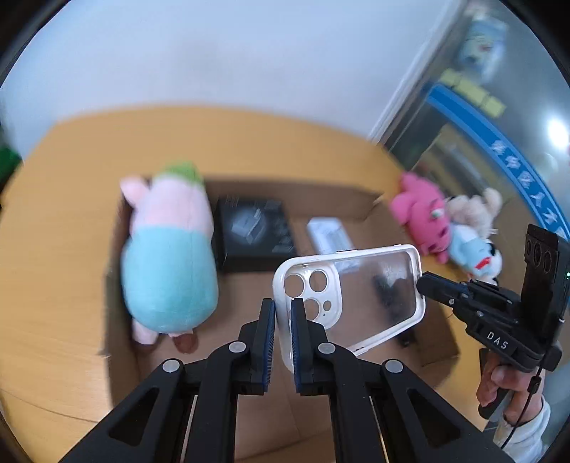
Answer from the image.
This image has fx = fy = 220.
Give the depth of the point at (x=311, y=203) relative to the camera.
373 mm

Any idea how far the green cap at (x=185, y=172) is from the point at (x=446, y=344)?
458 mm

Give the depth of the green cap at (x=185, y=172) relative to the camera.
217 mm

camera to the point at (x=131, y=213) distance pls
217 mm

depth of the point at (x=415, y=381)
52 mm

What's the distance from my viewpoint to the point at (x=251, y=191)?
310 mm

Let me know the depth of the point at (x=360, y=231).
435 mm

